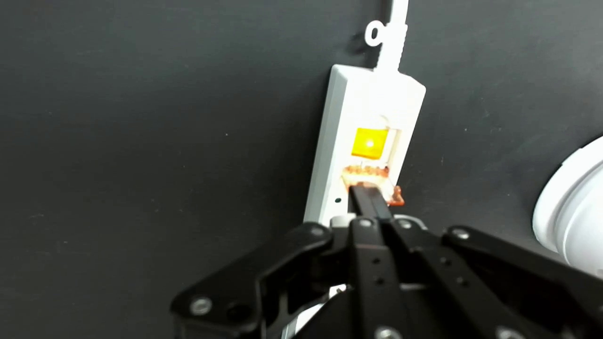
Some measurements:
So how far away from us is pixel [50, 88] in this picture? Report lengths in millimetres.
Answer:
Approximately 204 mm.
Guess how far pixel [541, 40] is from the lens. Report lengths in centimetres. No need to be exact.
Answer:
About 25 cm.
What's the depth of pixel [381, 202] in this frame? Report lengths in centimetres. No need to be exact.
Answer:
15 cm.
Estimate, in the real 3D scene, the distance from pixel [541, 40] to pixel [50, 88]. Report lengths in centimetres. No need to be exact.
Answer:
About 32 cm.
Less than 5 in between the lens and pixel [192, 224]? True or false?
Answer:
False
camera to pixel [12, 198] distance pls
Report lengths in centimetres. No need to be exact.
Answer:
Looks like 23 cm.
